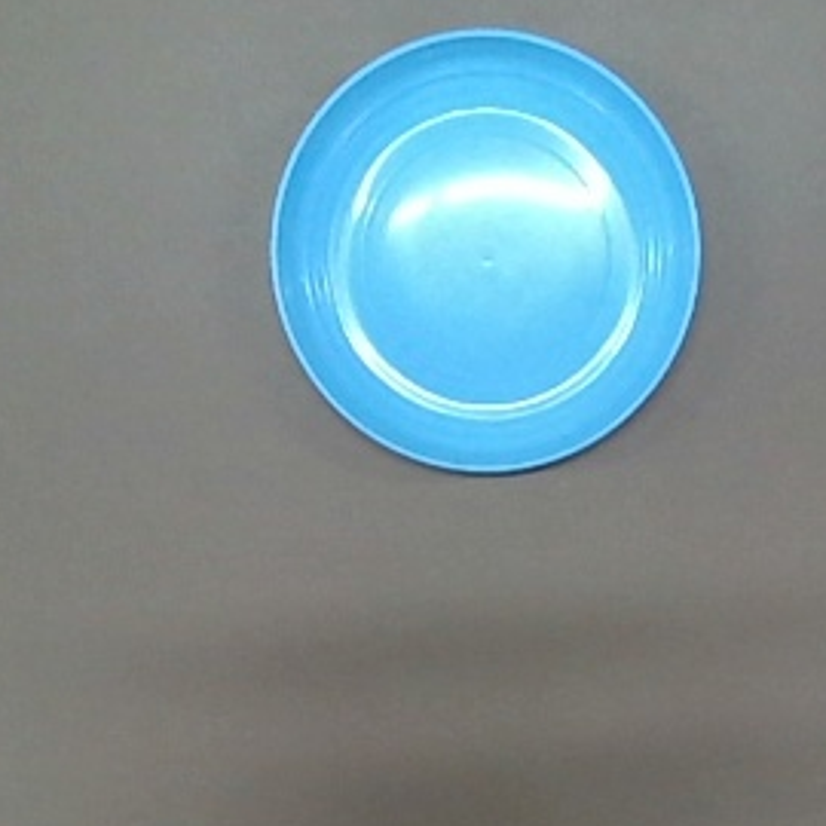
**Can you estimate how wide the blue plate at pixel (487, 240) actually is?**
My estimate is 19.7 centimetres.

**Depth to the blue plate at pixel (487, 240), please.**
I'd estimate 56.2 centimetres.

